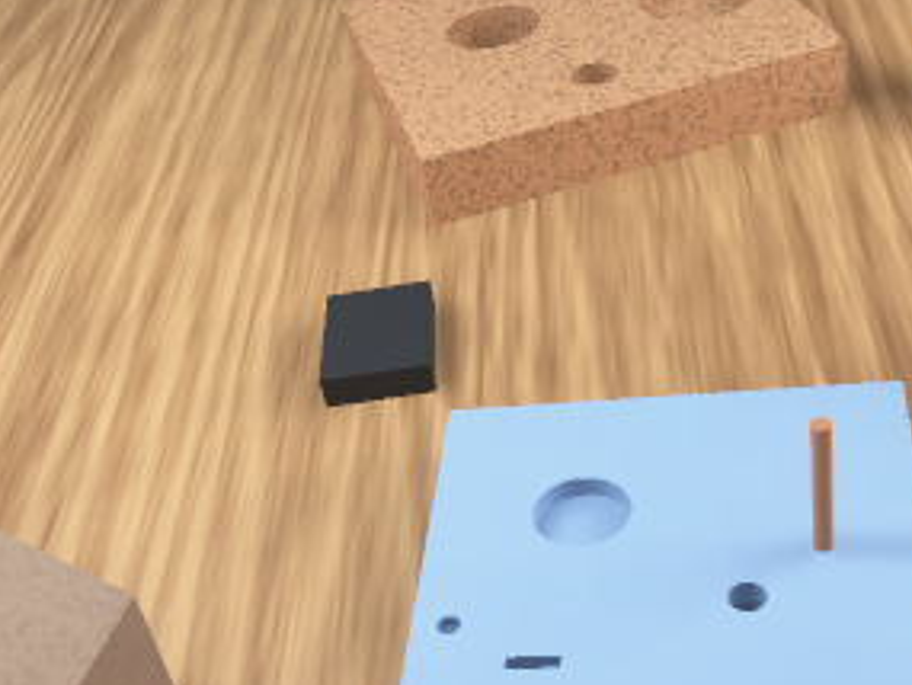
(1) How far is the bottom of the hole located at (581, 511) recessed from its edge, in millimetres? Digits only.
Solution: 7
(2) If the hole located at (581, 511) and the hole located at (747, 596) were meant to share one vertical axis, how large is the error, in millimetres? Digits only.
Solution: 59
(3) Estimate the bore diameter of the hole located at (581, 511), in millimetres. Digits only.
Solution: 29
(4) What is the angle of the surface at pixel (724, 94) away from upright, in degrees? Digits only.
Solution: 1
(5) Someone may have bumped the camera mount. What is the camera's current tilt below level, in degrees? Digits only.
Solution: 35
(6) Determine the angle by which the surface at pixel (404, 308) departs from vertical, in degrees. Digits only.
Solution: 90
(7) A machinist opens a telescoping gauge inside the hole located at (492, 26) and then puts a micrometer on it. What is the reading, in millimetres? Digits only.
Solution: 43
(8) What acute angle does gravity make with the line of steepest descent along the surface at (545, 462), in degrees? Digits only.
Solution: 90
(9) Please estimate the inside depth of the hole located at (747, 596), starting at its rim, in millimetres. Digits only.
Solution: 8
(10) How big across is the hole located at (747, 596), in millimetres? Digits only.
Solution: 11
